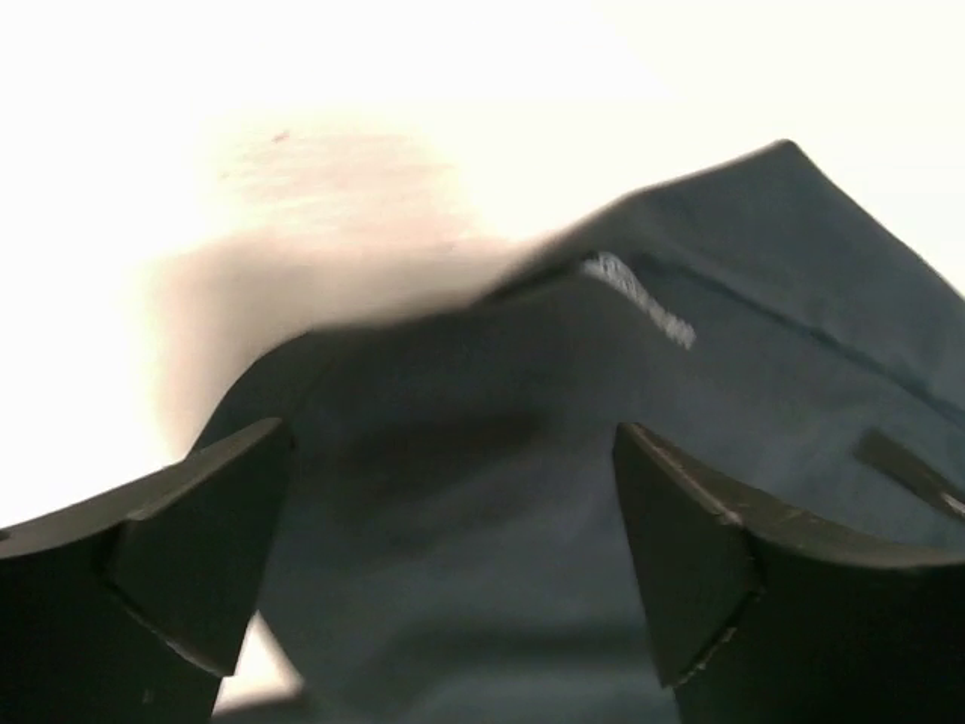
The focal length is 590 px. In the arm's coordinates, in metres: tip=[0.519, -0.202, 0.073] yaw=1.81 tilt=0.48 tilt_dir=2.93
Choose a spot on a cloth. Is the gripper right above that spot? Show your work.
Cloth: pixel (724, 302)
Where the gripper would land: (425, 363)
Offset right in the image ≈ 0.106 m
Offset up in the image ≈ 0.010 m
Image right, in the arm's axes = (cos(yaw), sin(yaw)) = (cos(1.81), sin(1.81)) = (-0.237, 0.972)
Image up, in the arm's axes = (-sin(yaw), cos(yaw)) = (-0.972, -0.237)
Move = offset right × image right + offset up × image up = 0.106 × (-0.237, 0.972) + 0.010 × (-0.972, -0.237) = (-0.035, 0.101) m
Target = tip + move = (0.519, -0.202) + (-0.035, 0.101) = (0.484, -0.101) m
Distance to move = √((-0.035)² + 0.101²) = 0.107 m
Lined up (within 0.02 m)? 0.107 ≥ 0.02, so no
